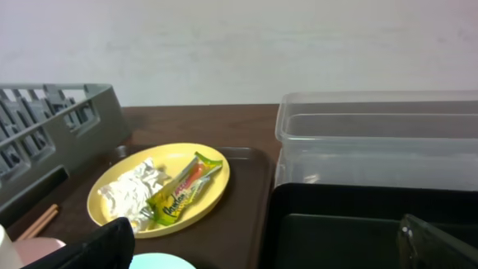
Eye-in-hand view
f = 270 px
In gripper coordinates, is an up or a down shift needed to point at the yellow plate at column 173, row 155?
Down.
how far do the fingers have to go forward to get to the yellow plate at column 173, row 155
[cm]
Roughly 31.2 centimeters.
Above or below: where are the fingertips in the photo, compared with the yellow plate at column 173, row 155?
Below.
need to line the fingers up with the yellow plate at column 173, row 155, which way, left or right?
Left.
